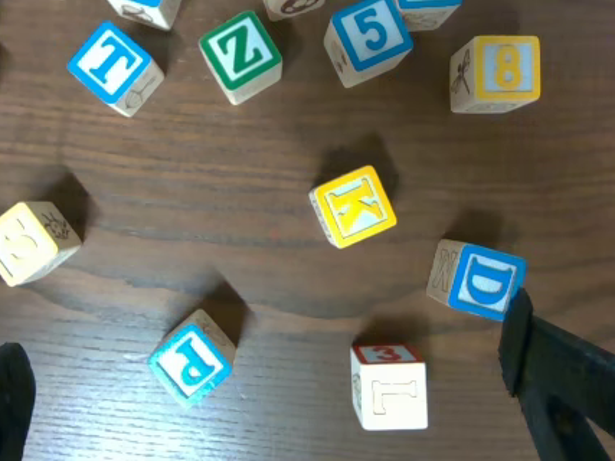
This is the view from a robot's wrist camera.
**Question:** left/right distance from the fingertips to the yellow block located at 352,203
**Answer:** Right: 1.7 inches

**Question:** Which way should the end effector shift to line up with the cube located at 367,38, left or right?
**Answer:** Right

**Question:** Up or down, going by the wrist camera, to point the end effector at the cube located at 367,38?
**Answer:** Up

**Question:** Along the approach direction, how far is the cube located at 367,38 past the fingertips?
**Answer:** 6.2 inches

**Question:** how much further does the gripper need to advance to be level with the yellow block located at 352,203
**Answer:** 4.9 inches

